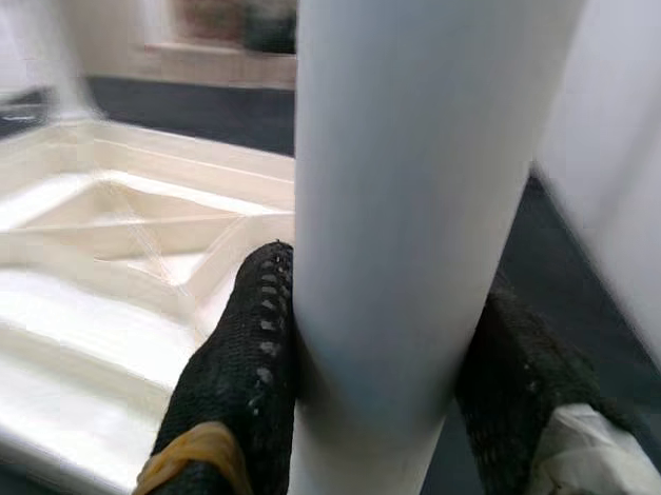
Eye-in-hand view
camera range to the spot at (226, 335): 6 cm.
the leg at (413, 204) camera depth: 5 cm.
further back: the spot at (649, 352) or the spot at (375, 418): The spot at (649, 352).
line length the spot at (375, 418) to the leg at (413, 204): 4 cm.
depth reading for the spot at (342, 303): 6 cm.
